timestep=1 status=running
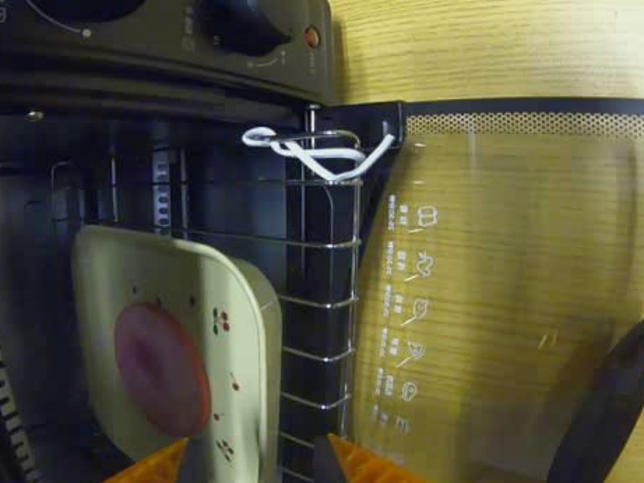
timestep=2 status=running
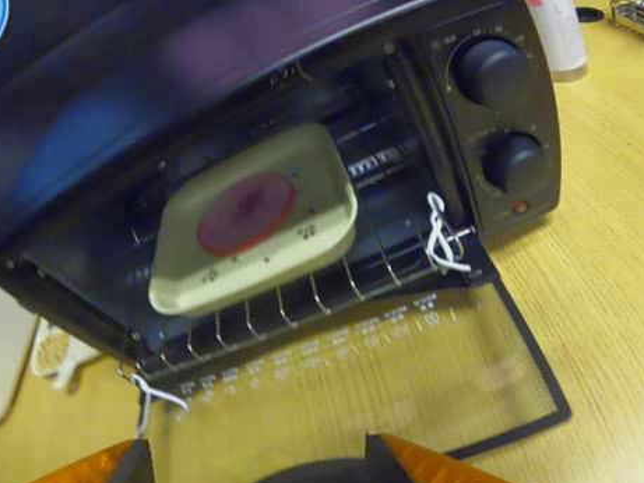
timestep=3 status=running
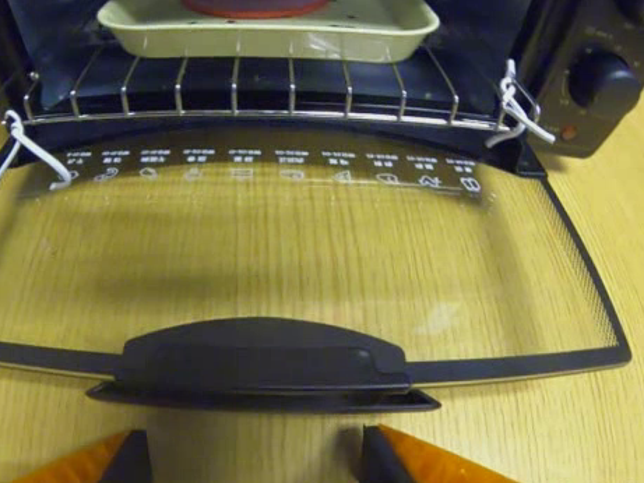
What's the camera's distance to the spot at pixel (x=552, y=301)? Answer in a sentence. The z-distance from the camera to the spot at pixel (x=552, y=301) is 19.9 centimetres.
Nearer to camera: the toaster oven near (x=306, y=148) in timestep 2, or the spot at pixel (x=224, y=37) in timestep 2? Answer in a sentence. Of the toaster oven near (x=306, y=148) in timestep 2 and the spot at pixel (x=224, y=37) in timestep 2, the shallower in depth is the spot at pixel (x=224, y=37) in timestep 2.
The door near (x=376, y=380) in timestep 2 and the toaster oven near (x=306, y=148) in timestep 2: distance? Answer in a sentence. As the crow flies, the door near (x=376, y=380) in timestep 2 to the toaster oven near (x=306, y=148) in timestep 2 is 18.9 centimetres.
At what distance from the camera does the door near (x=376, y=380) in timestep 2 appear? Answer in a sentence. The door near (x=376, y=380) in timestep 2 appears at a camera distance of 26.7 centimetres.
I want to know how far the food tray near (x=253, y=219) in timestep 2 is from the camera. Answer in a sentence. From the lens, the food tray near (x=253, y=219) in timestep 2 is about 30.0 centimetres away.
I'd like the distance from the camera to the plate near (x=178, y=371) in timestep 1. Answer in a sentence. The distance from the camera to the plate near (x=178, y=371) in timestep 1 is 19.3 centimetres.
